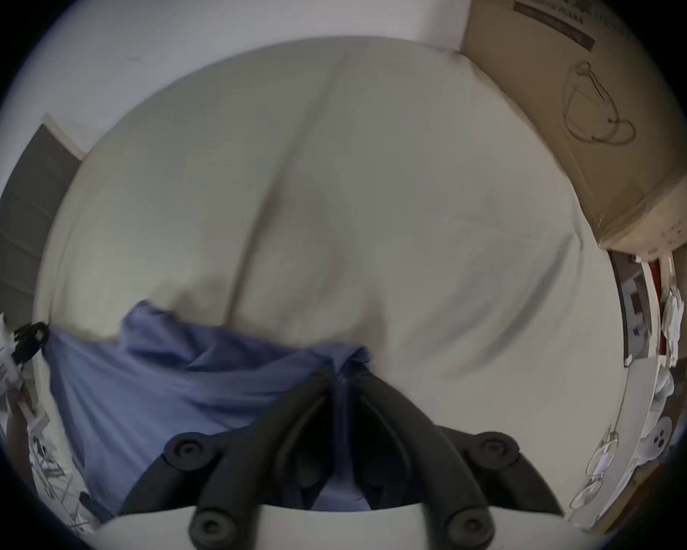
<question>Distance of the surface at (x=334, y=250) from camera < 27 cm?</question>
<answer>Yep.</answer>
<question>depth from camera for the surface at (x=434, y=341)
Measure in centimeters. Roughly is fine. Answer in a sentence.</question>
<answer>It's roughly 11 cm from the lens.</answer>
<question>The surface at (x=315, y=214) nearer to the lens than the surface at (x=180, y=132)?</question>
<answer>Yep.</answer>
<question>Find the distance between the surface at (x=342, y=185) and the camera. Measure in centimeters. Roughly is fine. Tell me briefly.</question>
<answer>About 14 cm from the camera.</answer>
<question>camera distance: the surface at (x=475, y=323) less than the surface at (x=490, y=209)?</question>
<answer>Yep.</answer>
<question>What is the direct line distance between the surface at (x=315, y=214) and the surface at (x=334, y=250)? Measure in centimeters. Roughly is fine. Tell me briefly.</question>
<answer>Close to 3 cm.</answer>
